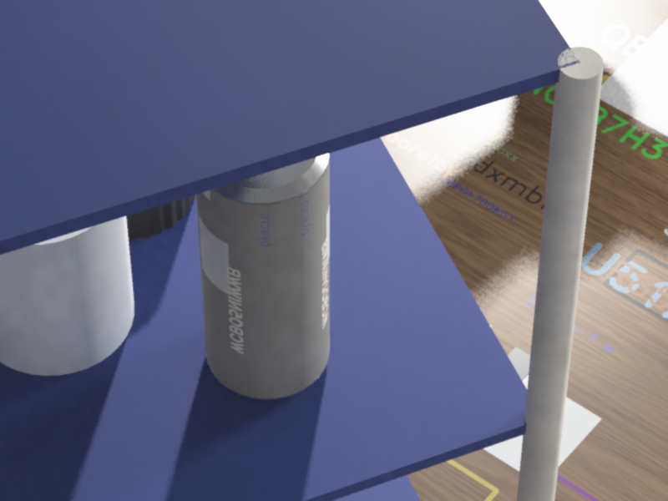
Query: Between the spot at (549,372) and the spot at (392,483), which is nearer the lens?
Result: The spot at (549,372).
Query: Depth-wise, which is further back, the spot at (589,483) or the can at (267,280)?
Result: The spot at (589,483).
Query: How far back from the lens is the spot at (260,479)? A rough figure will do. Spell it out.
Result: One hundred nine centimetres.
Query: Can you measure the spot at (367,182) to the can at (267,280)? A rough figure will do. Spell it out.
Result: Sixteen centimetres.
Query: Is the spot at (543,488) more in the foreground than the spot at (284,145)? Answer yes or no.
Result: No.
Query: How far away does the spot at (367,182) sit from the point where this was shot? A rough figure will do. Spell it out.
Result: One hundred nineteen centimetres.
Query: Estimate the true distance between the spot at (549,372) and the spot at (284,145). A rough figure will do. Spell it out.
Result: Twenty centimetres.
